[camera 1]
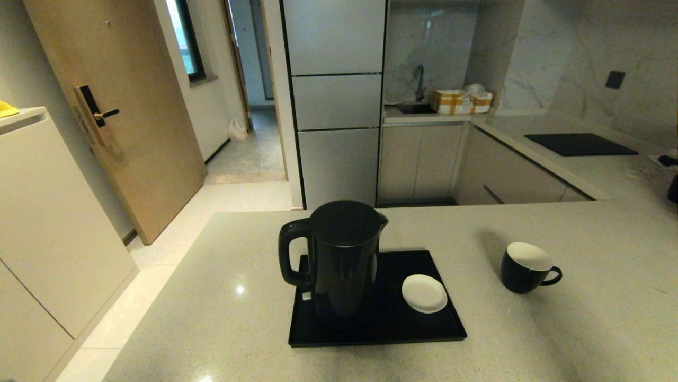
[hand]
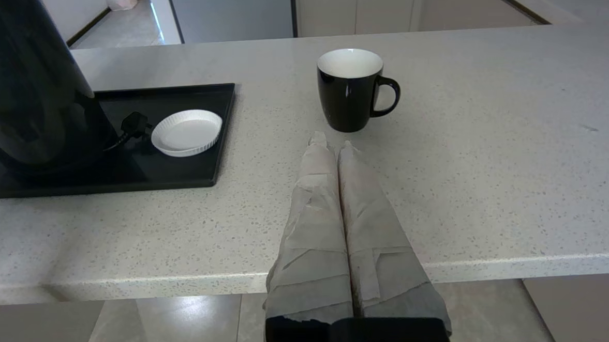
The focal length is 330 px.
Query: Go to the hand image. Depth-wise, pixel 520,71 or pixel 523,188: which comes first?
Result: pixel 523,188
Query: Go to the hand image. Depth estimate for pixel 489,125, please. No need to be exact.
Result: 485 mm
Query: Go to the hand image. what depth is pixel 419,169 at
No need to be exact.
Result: 422 mm
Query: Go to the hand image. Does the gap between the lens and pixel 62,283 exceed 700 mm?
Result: no
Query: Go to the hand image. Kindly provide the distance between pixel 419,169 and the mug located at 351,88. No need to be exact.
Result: 135 mm
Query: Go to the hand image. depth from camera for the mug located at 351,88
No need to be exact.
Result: 429 mm
